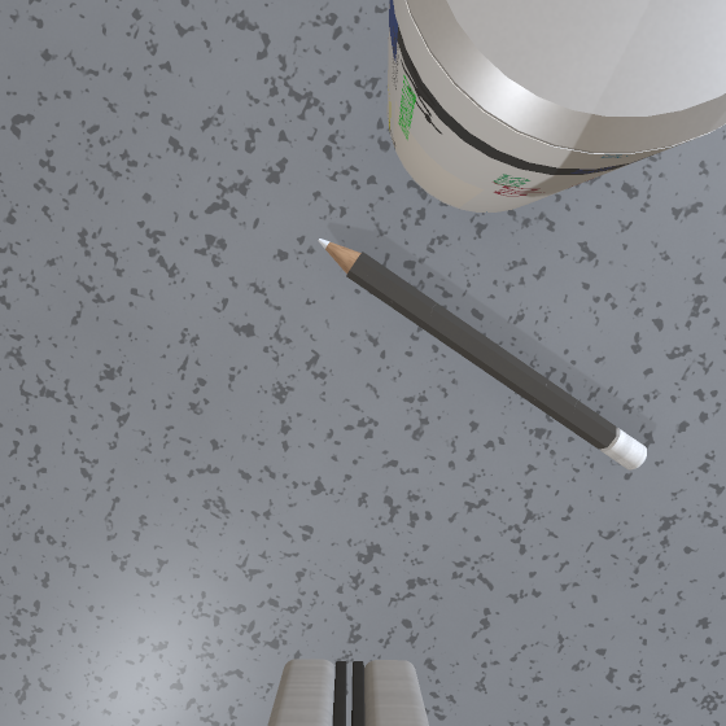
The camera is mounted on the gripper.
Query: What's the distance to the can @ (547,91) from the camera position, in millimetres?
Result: 84 millimeters.
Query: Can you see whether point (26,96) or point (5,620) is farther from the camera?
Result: Point (5,620).
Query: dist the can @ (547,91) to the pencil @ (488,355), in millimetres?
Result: 126 millimeters.
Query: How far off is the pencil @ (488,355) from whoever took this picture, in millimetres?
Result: 204 millimeters.
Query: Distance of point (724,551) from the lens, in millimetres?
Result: 222 millimeters.
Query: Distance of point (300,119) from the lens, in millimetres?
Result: 202 millimeters.
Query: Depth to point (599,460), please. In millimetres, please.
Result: 218 millimeters.
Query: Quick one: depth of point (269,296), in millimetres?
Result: 212 millimeters.
